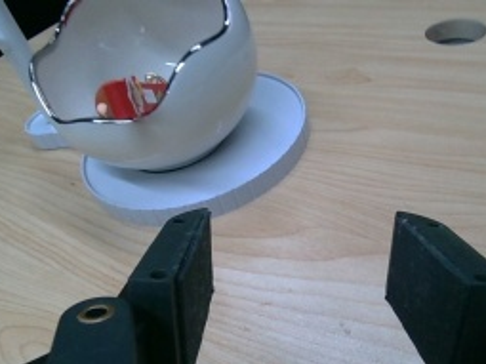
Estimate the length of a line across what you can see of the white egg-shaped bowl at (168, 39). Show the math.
Actual size ≈ 13.0 cm
Edge pixels: (33, 85), (252, 85)
Size in the image = 252 − 33 = 219 px
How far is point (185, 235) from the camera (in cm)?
9.2
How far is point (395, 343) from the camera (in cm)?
18.0
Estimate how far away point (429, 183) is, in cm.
23.9
